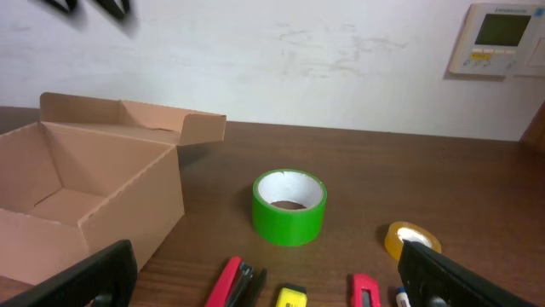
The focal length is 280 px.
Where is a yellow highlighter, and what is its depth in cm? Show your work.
Pixel: (290, 289)
Edge pixels: (279, 295), (306, 295)
Apparent size = 306 - 279 = 27 px
True size ≈ 2.4 cm
Depth = focal length × true size / apparent size = 280 × 2.4 / 27 = 24.9 cm
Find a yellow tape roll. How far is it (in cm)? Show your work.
Pixel: (404, 230)
Edge pixels: (384, 243), (432, 234)
Apparent size = √((432 - 384)² + (243 - 234)²) = 49 px
True size ≈ 5.6 cm
Depth = focal length × true size / apparent size = 280 × 5.6 / 49 = 32.0 cm
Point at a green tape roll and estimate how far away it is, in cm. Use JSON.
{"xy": [288, 227], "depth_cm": 30.3}
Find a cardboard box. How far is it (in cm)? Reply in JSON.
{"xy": [91, 188], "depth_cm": 37.7}
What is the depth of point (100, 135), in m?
0.33
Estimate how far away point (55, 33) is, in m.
0.56
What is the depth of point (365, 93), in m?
0.59
